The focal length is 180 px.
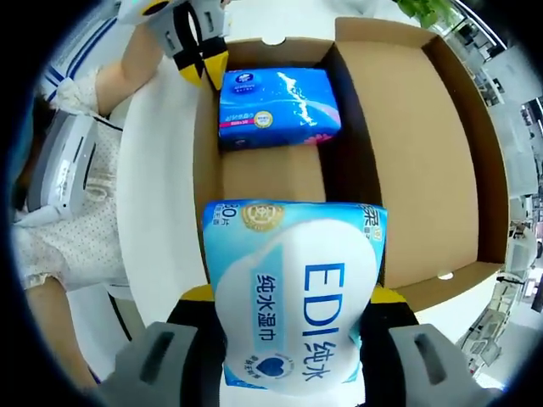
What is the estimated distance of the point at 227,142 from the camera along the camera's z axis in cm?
18.1

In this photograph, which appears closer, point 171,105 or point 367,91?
point 367,91

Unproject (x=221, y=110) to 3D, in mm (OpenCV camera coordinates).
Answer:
(-69, -101, 160)

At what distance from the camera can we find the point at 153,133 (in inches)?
8.23

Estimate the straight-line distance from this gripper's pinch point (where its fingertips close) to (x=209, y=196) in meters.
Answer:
0.109

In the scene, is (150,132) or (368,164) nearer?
(368,164)

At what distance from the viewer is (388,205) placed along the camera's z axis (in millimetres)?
138

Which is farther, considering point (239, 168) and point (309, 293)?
point (239, 168)

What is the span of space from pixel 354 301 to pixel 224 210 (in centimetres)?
7.2

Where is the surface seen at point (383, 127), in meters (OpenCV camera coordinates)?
(0.092, -0.074, 0.138)

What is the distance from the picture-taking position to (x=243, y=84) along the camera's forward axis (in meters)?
0.162

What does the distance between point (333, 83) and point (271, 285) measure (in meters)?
0.225

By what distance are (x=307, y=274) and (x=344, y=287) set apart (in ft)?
0.060

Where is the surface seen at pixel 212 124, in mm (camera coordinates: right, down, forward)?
(-77, -87, 163)

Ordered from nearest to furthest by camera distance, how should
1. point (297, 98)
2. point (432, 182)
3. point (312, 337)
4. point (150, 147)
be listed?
point (312, 337), point (432, 182), point (297, 98), point (150, 147)

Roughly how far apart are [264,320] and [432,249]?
6.40 inches

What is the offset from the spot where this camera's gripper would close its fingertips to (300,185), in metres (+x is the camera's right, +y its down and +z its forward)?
(0.008, -0.082, 0.097)

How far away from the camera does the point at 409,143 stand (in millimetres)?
132

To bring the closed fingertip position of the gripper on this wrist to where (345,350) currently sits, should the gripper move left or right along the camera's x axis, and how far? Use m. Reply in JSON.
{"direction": "right", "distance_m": 0.019}

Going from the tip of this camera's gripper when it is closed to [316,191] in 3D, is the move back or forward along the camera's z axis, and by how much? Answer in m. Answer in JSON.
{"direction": "forward", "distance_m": 0.098}

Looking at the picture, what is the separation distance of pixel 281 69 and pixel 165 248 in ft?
0.932

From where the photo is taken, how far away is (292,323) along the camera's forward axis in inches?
2.49

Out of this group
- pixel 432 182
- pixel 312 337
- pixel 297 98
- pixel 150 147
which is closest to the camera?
pixel 312 337

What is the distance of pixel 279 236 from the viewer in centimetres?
7.0

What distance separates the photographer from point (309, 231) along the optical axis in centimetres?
7.0

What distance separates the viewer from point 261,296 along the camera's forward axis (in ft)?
0.210

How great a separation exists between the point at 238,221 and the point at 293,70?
0.200m
